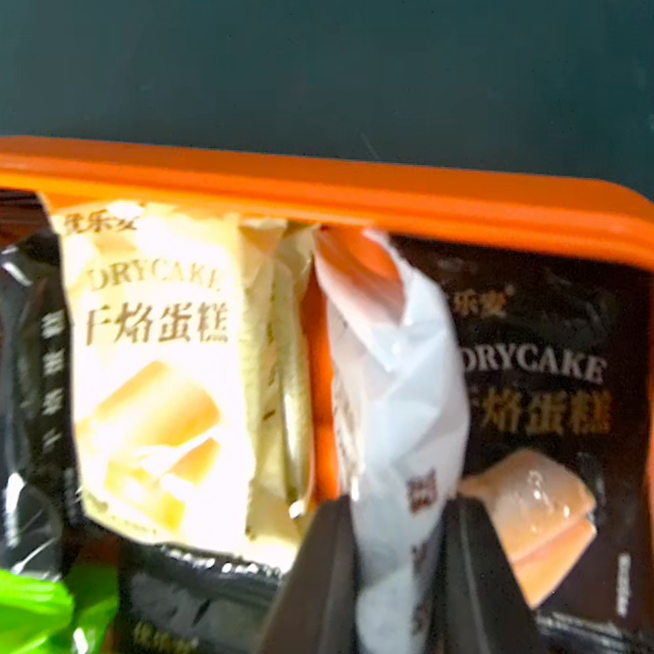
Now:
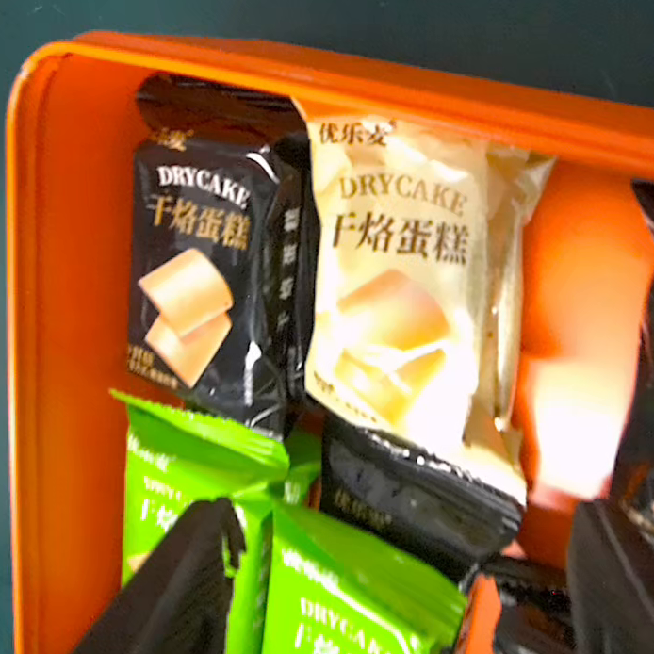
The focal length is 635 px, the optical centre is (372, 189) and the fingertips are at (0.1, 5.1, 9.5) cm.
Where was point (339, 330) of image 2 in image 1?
[102, 438]
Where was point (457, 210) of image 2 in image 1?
[215, 287]
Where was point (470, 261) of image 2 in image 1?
[233, 338]
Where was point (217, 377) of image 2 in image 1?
out of view
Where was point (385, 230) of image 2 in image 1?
[144, 319]
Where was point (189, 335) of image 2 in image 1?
out of view
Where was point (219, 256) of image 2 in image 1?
out of view
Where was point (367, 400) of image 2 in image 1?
[144, 510]
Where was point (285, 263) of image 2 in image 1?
[48, 373]
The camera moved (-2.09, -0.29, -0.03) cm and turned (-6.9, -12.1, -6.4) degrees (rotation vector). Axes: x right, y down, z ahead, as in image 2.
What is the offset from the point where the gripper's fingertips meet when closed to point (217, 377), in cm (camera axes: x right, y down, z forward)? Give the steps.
Match in image 1: out of view, so can't triangulate
Depth: about 15.5 cm
Right of the camera: about -3.8 cm
Down from the camera: about 4.3 cm
Offset = (right, down, depth) - fingertips = (-3.8, 4.3, 15.5) - (0.1, 5.1, 9.5) = (-3.9, -0.8, 6.0) cm
Is that point where the fingertips would close? no
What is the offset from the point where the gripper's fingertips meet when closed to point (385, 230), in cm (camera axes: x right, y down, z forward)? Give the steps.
Match in image 1: (144, 319)
Lens distortion: small
With the camera's turn undone = (144, 319) rotated by (6.9, 12.1, 6.4) degrees = (281, 219)
Parallax in x = 281 - 385 = -104 px
Pixels from centre = 281 - 372 = -91 px
Depth = (focal length * move right - pixels from centre * move ahead) / parallax = (635 * (-2.09) - (-91) * (-0.03)) / (-104) = (-1327.15 - 2.73) / (-104) = -1329.88 / (-104) = 12.8 cm
Right of the camera = (x - centre x) * depth / focal length = (385 - 372) * 12.8 / 635 = 0.3 cm
Down from the camera = (y - centre y) * depth / focal length = (230 - 189) * 12.8 / 635 = 0.8 cm
Offset = (right, down, depth) - fingertips = (0.3, 0.8, 12.8) - (0.1, 5.1, 9.5) = (0.2, -4.3, 3.3) cm
Is that point where the fingertips would close? no
